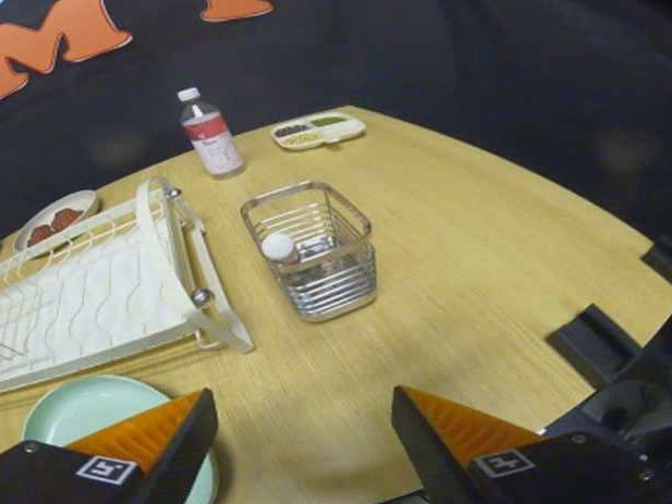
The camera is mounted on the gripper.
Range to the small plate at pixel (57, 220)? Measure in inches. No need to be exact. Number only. 20
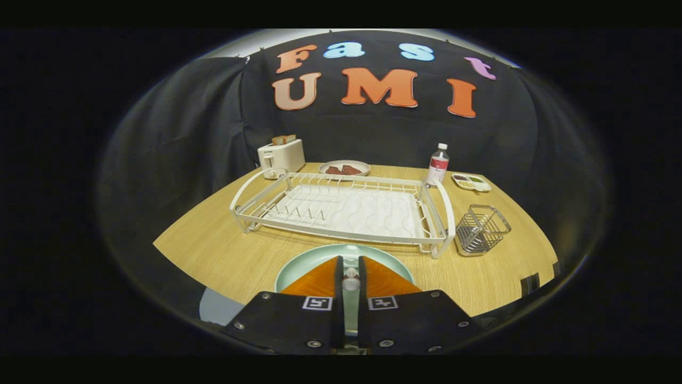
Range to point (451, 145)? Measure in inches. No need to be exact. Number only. 26
